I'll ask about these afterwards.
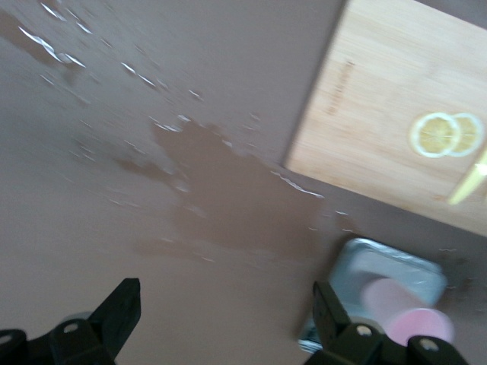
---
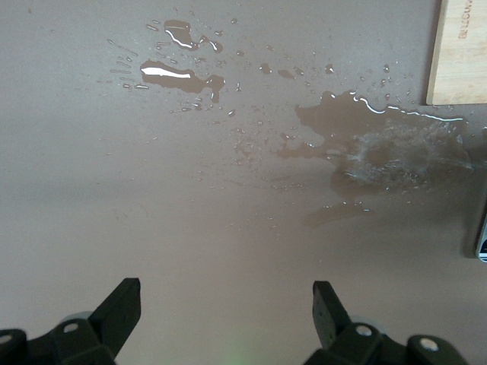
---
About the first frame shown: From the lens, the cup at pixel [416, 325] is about 13.0 inches away.
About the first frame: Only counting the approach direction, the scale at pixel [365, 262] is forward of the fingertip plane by 9.2 inches.
